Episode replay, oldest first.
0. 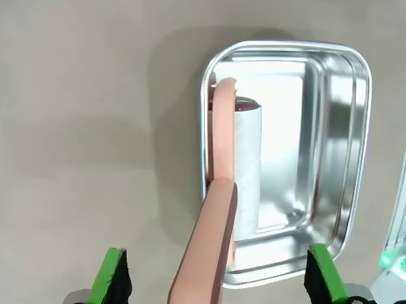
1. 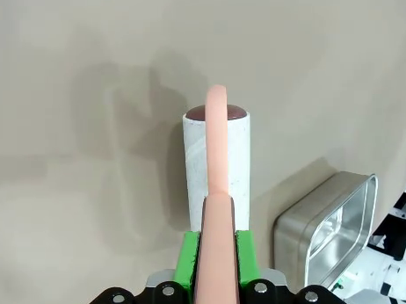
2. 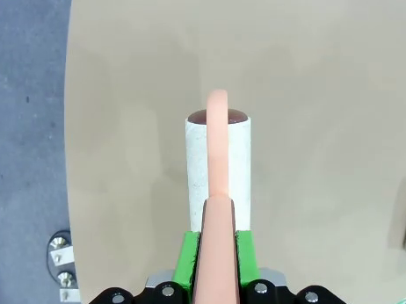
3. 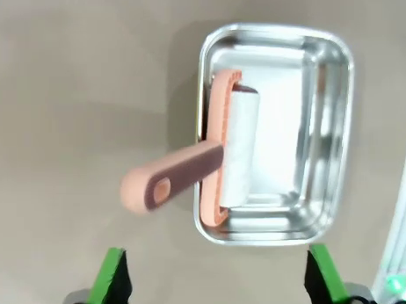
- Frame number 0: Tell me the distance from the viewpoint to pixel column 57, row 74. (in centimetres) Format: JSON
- {"value_cm": 21}
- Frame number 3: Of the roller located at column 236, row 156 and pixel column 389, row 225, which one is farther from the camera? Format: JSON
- {"value": "pixel column 389, row 225"}
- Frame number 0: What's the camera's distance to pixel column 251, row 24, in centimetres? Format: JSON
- {"value_cm": 23}
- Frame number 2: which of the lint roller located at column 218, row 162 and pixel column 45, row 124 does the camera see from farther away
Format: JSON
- {"value": "pixel column 45, row 124"}
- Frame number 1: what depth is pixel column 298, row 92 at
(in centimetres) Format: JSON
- {"value_cm": 33}
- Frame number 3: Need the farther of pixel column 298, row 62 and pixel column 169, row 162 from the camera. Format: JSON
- {"value": "pixel column 298, row 62"}
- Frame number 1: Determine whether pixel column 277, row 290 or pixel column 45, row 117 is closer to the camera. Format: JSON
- {"value": "pixel column 277, row 290"}
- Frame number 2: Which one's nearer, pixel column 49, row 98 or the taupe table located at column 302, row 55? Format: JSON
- {"value": "taupe table located at column 302, row 55"}
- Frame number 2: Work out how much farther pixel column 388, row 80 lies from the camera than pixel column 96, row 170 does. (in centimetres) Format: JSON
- {"value_cm": 11}
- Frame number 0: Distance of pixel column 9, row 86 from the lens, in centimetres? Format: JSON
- {"value_cm": 21}
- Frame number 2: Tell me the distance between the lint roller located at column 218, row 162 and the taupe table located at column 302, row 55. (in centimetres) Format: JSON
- {"value_cm": 24}
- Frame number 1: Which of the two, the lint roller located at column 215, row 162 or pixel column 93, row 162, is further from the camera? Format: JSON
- {"value": "pixel column 93, row 162"}
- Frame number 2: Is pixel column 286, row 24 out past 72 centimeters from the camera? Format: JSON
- {"value": false}
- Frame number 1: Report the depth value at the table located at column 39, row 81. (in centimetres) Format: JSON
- {"value_cm": 16}
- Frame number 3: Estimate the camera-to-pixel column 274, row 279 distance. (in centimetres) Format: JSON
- {"value_cm": 35}
